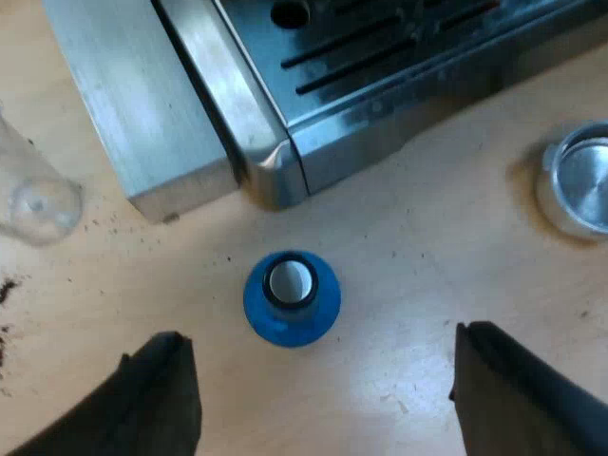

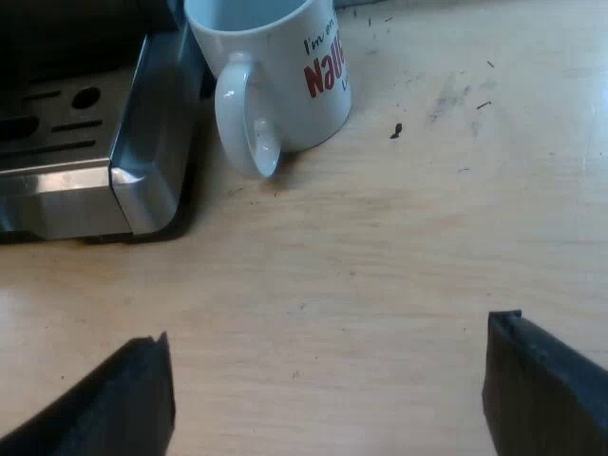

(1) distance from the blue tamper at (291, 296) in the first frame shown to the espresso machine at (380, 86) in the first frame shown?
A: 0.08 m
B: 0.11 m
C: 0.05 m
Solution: B: 0.11 m
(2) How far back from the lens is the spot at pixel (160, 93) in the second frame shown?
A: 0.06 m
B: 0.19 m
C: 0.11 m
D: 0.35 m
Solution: D: 0.35 m
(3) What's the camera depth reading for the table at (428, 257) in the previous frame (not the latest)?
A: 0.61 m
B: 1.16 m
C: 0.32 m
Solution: C: 0.32 m
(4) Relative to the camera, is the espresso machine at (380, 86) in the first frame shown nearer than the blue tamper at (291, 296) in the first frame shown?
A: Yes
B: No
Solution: B: No
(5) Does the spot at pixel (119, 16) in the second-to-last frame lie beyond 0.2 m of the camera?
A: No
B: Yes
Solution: B: Yes
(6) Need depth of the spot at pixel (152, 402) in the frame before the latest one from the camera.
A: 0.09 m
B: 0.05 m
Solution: A: 0.09 m
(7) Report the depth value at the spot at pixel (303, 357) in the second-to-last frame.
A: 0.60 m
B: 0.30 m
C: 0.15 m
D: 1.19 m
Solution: B: 0.30 m
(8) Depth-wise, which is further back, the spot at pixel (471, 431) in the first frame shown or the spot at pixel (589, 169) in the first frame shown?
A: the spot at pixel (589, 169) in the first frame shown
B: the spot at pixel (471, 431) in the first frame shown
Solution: A: the spot at pixel (589, 169) in the first frame shown
